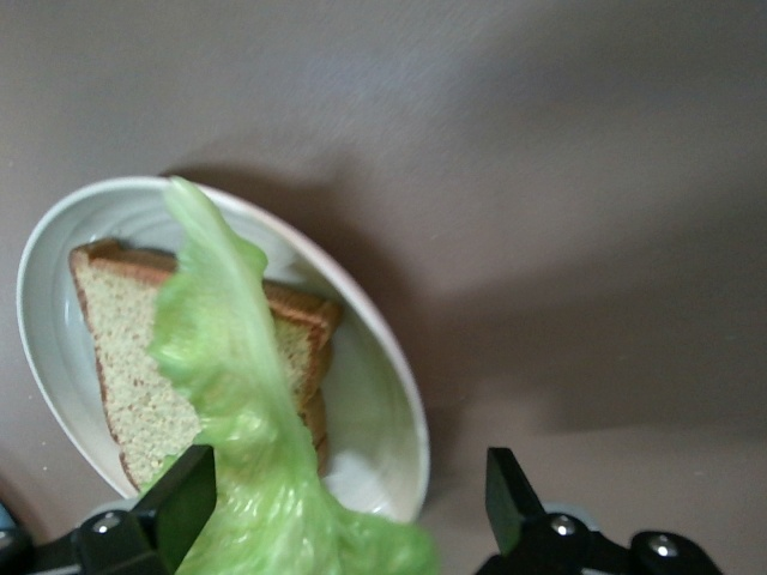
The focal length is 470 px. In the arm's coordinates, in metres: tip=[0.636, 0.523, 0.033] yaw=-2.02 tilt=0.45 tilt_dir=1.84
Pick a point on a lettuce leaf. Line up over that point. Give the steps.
Lettuce leaf: at (278, 521)
Going straight down, the gripper lands at: (355, 458)
Error right in the picture ~ -0.014 m
Error up in the picture ~ -0.005 m
Picture right, in the arm's axes = (cos(yaw), sin(yaw)) = (cos(-2.02), sin(-2.02)) = (-0.434, -0.901)
Picture up, in the arm's axes = (-sin(yaw), cos(yaw)) = (0.901, -0.434)
Move = error right * picture right + error up * picture up = -0.014 * (-0.434, -0.901) + (-0.005) * (0.901, -0.434) = (0.002, 0.015) m
Goal = tip + move = (0.636, 0.523) + (0.002, 0.015) = (0.638, 0.538) m
Length of the move = sqrt(0.002**2 + 0.015**2) = 0.015 m
Lined up already (within 0.02 m)? 0.015 < 0.02, so yes
